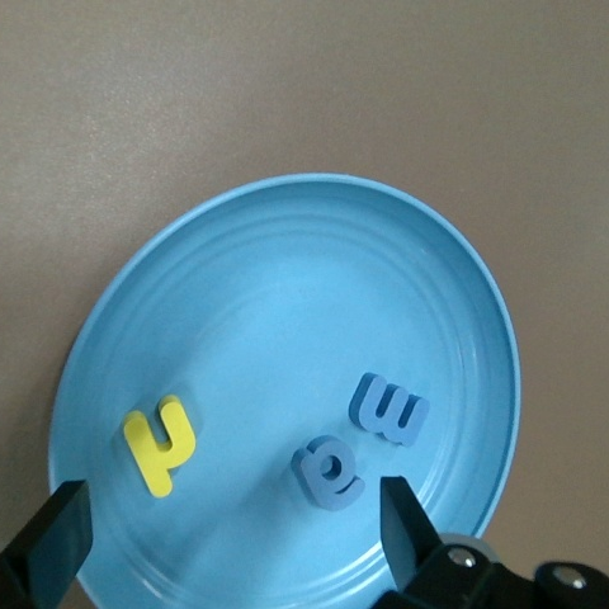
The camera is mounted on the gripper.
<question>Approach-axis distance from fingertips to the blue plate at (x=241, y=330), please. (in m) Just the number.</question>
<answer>0.039</answer>
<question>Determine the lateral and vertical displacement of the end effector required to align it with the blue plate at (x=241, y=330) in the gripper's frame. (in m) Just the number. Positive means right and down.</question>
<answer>0.000, -0.046</answer>
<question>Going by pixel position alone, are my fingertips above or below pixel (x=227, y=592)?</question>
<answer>above</answer>
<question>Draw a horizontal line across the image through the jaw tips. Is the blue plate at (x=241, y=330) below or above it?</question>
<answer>above</answer>
